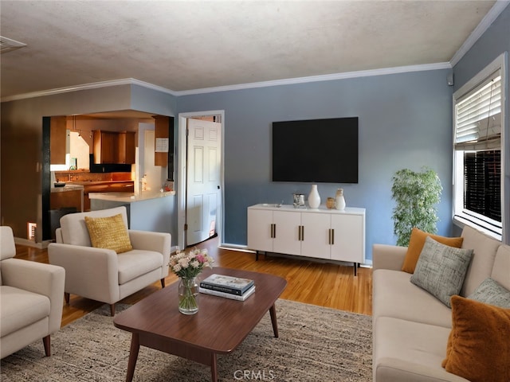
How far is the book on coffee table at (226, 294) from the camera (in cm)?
218.0
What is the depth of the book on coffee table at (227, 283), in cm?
222.3
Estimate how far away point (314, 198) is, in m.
4.266
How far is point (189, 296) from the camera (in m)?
1.944
